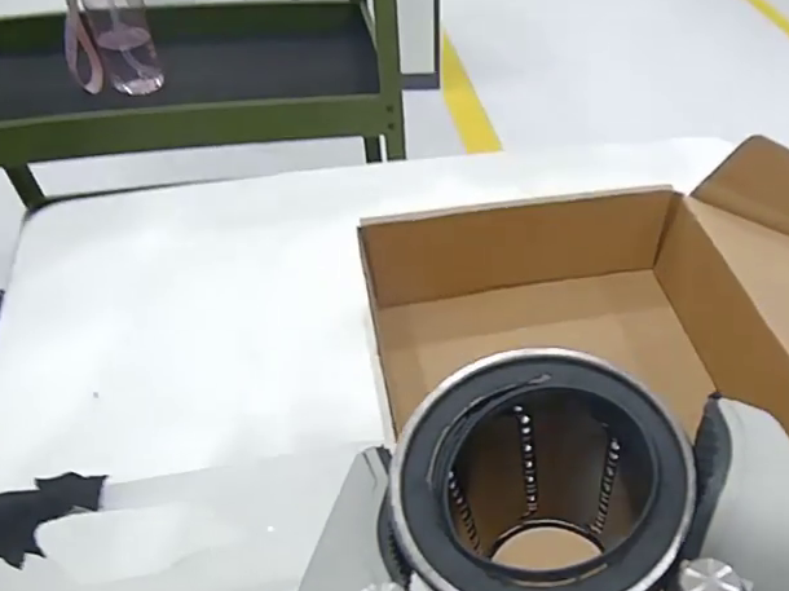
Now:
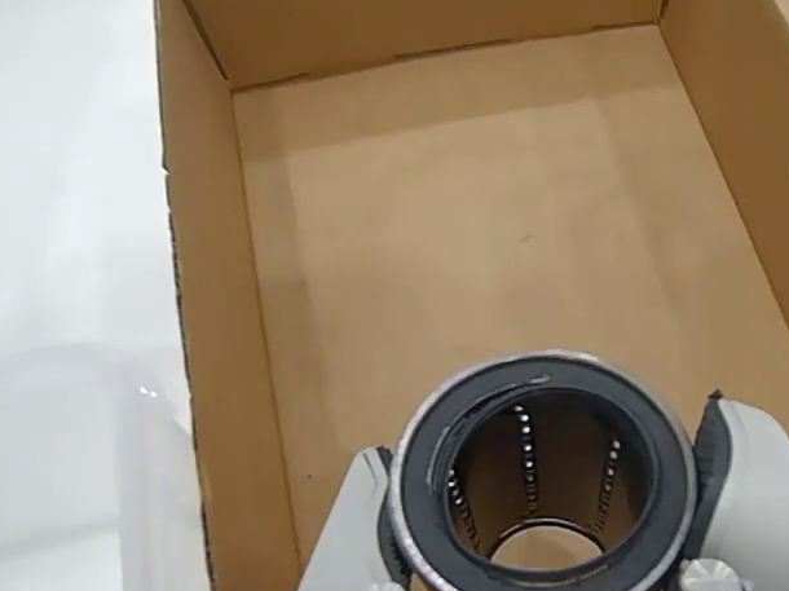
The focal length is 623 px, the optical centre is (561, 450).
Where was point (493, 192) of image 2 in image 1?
hidden
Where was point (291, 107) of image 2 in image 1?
[417, 318]
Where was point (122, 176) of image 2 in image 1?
[301, 358]
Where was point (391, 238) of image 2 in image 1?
hidden
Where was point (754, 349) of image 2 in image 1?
hidden
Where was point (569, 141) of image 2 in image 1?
[600, 340]
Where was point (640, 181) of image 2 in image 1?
[647, 365]
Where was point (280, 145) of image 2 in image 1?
[410, 341]
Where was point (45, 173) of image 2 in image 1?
[246, 354]
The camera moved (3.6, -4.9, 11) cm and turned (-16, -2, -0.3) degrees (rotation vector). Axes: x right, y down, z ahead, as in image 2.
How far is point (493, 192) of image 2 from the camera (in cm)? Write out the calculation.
Match in image 1: hidden, so can't triangulate
Estimated depth ≈ 26.2 cm
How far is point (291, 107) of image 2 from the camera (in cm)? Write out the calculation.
Match in image 1: (417, 318)
Lens distortion: small
Corrected for the turn = (417, 318) rotated by (16, 2, 0.3) degrees = (427, 120)
Shift in x = 427 - 291 = 136 px
Pixels from centre = 427 - 561 = -134 px
Depth = (focal length · move right - pixels from centre · move ahead) / shift = (623 · 3.6 - (-134) · 11) / 136 = (2242.8 - (-1474)) / 136 = 3716.8 / 136 = 27.3 cm
